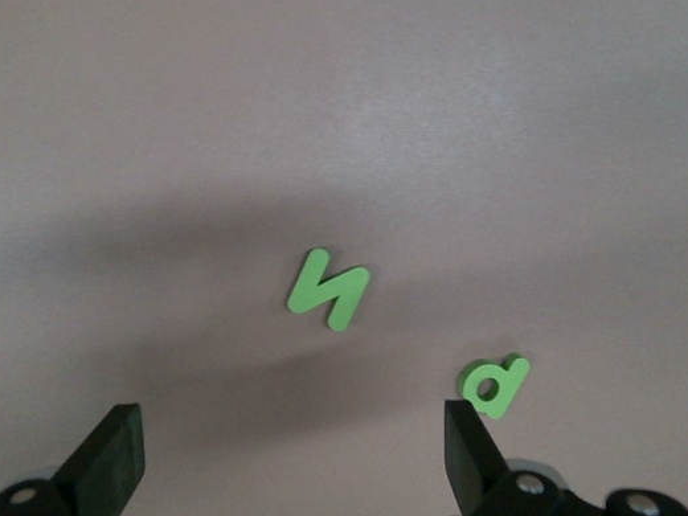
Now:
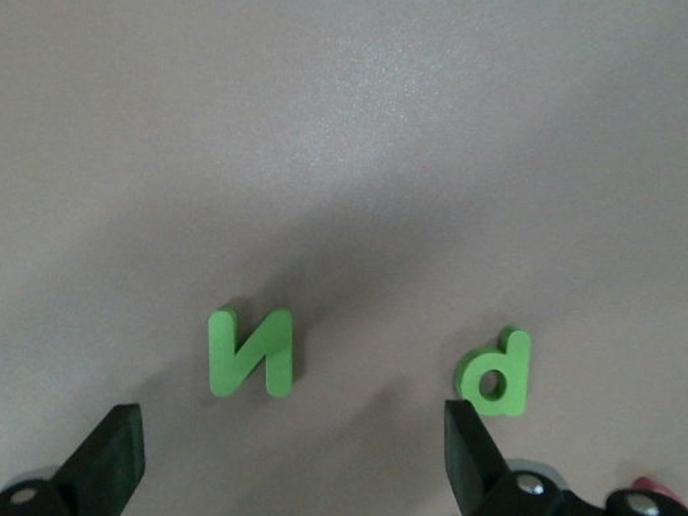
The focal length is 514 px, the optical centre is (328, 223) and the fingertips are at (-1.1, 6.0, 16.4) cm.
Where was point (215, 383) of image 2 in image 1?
[292, 300]
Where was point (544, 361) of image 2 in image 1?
[536, 384]
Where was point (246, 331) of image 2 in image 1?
[332, 272]
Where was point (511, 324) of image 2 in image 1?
[517, 351]
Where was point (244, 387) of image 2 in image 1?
[312, 312]
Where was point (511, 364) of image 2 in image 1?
[507, 379]
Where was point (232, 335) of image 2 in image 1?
[322, 270]
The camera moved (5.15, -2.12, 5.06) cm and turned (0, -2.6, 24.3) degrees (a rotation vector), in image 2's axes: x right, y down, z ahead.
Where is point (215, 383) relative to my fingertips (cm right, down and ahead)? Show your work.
In image 1: (292, 300)
Lens distortion: small
With the camera's turn undone = (292, 300) rotated by (0, 2.6, -24.3) degrees = (350, 303)
Disparity in x = 350 - 215 = 135 px
Pixels from centre = 350 - 328 = 22 px
Depth = (focal length * move right - pixels from centre * move ahead) / disparity = (514 * 5.15 - 22 * 5.06) / 135 = (2647.1 - 111.32) / 135 = 2535.78 / 135 = 18.8 cm
Right of the camera = (x - centre x) * depth / focal length = (215 - 328) * 18.8 / 514 = -4.1 cm
Down from the camera = (y - centre y) * depth / focal length = (383 - 223) * 18.8 / 514 = 5.9 cm
From the fingertips = (right, down, depth) - fingertips = (-4.1, 5.9, 18.8) - (-1.1, 6.0, 16.4) = (-3.0, -0.1, 2.4) cm
Between the fingers? no
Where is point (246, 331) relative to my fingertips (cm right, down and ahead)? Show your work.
In image 1: (332, 272)
Lens distortion: small
With the camera's turn undone = (332, 272) rotated by (0, 2.6, -24.3) degrees = (375, 261)
Disparity in x = 375 - 246 = 129 px
Pixels from centre = 375 - 328 = 47 px
Depth = (focal length * move right - pixels from centre * move ahead) / disparity = (514 * 5.15 - 47 * 5.06) / 129 = (2647.1 - 237.82) / 129 = 2409.28 / 129 = 18.7 cm
Right of the camera = (x - centre x) * depth / focal length = (246 - 328) * 18.7 / 514 = -3.0 cm
Down from the camera = (y - centre y) * depth / focal length = (331 - 223) * 18.7 / 514 = 3.9 cm
From the fingertips = (right, down, depth) - fingertips = (-3.0, 3.9, 18.7) - (-1.1, 6.0, 16.4) = (-1.9, -2.1, 2.3) cm
Between the fingers? no
